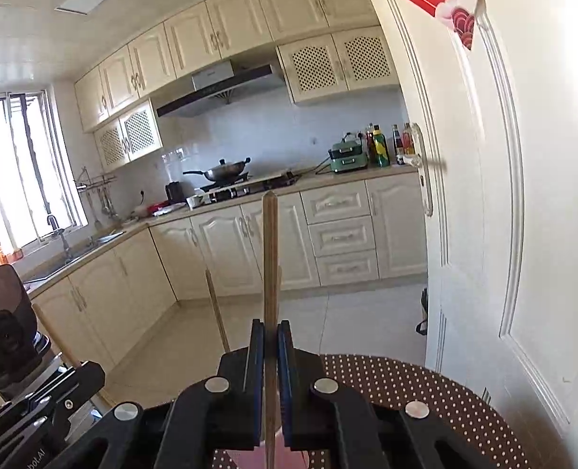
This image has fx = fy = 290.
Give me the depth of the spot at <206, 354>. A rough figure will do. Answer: 1.6 meters, roughly.
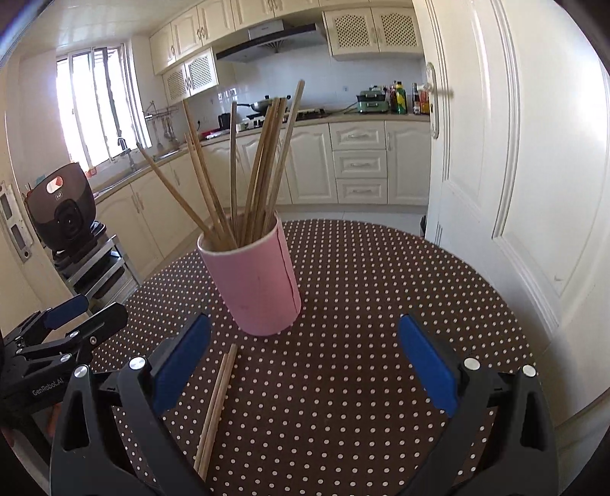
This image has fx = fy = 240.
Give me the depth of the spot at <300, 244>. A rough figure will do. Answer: 0.4 meters, roughly.
